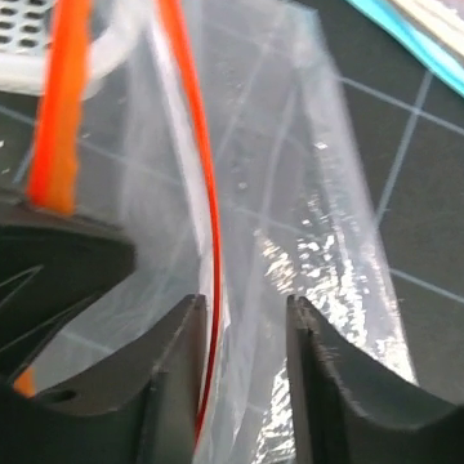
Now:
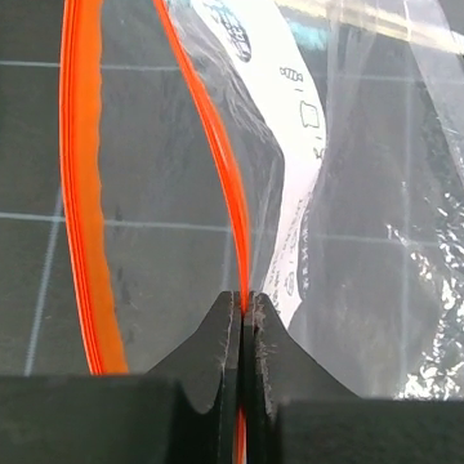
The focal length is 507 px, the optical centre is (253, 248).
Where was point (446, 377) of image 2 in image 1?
out of view
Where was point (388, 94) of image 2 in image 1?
out of view
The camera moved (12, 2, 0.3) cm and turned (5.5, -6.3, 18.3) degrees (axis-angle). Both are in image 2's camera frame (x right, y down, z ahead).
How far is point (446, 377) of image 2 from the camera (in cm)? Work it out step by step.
Same point in image 1: out of view, so can't triangulate
Depth ≈ 27.7 cm
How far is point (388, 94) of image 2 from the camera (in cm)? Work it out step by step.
Same point in image 1: out of view, so can't triangulate
Depth ≈ 31.6 cm
